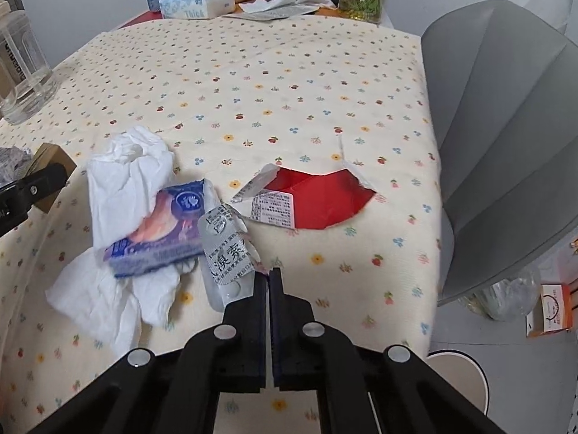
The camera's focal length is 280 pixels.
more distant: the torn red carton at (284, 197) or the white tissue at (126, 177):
The torn red carton
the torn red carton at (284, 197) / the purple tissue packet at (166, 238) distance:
8 cm
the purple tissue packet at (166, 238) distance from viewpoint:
14 cm
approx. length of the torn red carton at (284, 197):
8 cm
